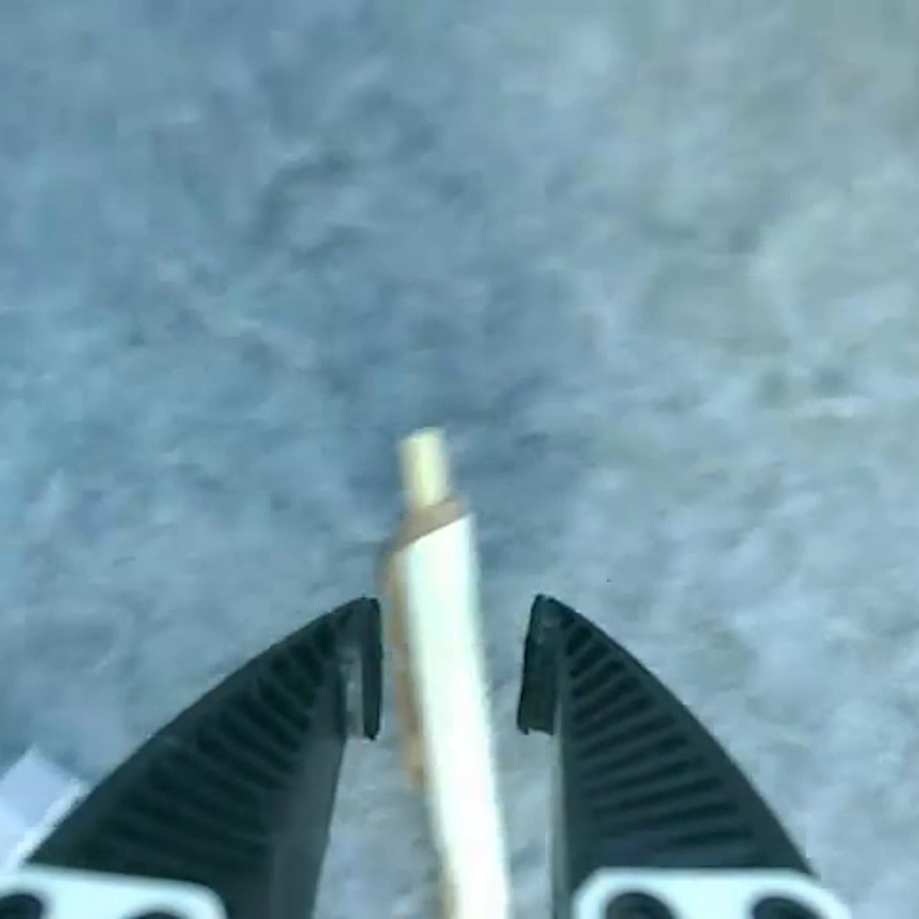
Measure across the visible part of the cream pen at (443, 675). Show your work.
Real size ≈ 1.5 cm
Endpoints: (392, 680), (485, 671)
Size in pixels = √((485 − 392)² + (680 − 671)²) = 93 px
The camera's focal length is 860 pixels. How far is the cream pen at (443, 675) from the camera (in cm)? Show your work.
Distance = focal length × real size / size in pixels = 860 × 1.5 / 93 = 13.9 cm
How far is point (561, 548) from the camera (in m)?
0.137
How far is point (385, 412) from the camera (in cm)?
13.4
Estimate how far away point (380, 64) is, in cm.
12.7
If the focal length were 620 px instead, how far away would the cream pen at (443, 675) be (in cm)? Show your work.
Distance = focal length × real size / size in pixels = 620 × 1.5 / 93 = 10.0 cm
